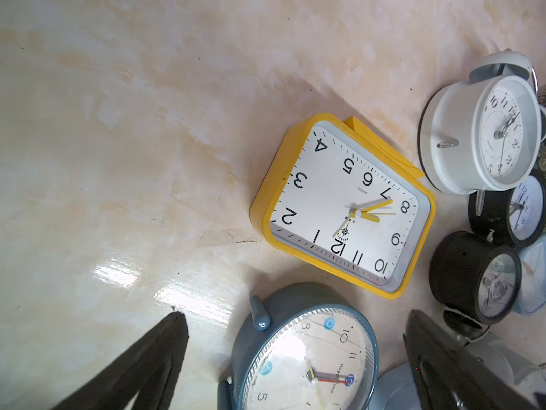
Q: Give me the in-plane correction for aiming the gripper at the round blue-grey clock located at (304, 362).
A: You'd go 10 mm to the right and 101 mm down.
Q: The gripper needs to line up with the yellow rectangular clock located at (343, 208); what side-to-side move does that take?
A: Roughly 43 mm to the right.
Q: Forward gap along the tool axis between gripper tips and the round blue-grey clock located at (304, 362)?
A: Roughly 43 mm.
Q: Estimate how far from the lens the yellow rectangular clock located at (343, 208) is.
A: The depth is 193 mm.
